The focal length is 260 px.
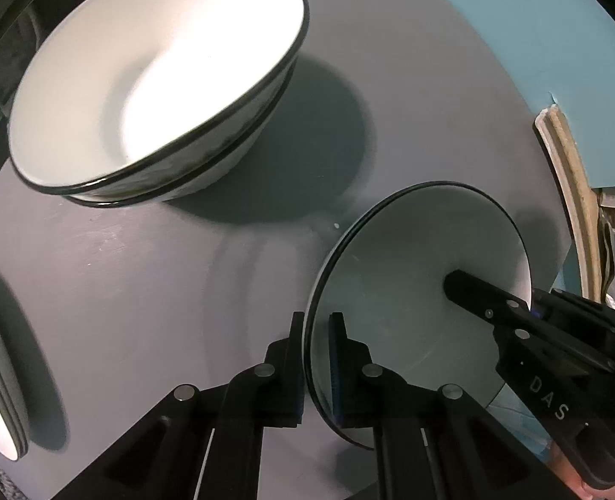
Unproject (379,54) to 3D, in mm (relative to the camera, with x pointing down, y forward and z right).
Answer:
(-134, 138, 48)

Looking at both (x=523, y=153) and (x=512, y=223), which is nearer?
(x=512, y=223)

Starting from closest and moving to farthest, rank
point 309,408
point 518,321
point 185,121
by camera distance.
point 518,321 < point 185,121 < point 309,408

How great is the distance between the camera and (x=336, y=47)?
13.2 cm

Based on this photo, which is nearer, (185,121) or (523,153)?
(185,121)

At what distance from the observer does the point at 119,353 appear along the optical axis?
0.112 metres

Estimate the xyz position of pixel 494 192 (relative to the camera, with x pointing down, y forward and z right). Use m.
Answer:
(-0.044, 0.157, 0.141)

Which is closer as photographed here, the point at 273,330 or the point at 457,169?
the point at 273,330

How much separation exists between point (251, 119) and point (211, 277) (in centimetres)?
7.7

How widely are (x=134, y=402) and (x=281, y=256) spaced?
12.9 centimetres

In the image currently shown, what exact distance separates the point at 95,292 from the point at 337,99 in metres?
0.176

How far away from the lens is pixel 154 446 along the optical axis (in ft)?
0.154

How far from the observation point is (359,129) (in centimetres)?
13.6

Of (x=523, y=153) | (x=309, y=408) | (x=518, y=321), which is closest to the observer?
(x=518, y=321)

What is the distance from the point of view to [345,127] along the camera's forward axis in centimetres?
13.4

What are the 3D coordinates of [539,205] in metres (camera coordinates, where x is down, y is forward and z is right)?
(-0.043, 0.172, 0.219)

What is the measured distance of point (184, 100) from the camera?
10.8 centimetres

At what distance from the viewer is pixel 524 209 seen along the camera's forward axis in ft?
0.544

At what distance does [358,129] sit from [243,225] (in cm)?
8.3

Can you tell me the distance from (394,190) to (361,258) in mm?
48

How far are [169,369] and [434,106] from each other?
0.766 ft

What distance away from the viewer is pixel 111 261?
111 millimetres

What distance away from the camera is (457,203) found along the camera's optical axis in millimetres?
94
